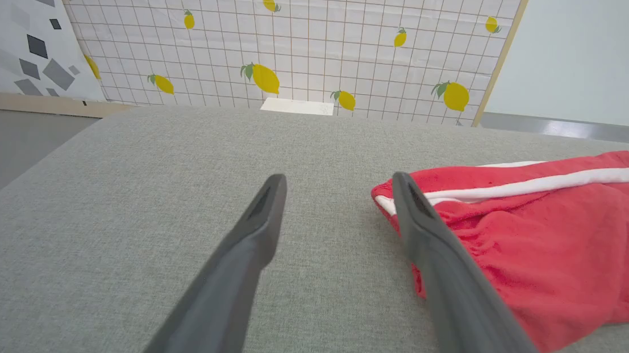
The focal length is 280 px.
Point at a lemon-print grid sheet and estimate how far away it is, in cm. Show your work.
Location: (307, 36)
Endpoints: (80, 47), (509, 47)
Size in the image = 509 − 80 = 429 px
True size ≈ 126.9 cm
Distance = focal length × true size / size in the image = 280 × 126.9 / 429 = 82.8 cm
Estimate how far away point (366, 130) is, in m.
0.359
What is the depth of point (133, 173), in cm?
27.4
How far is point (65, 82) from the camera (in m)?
0.920
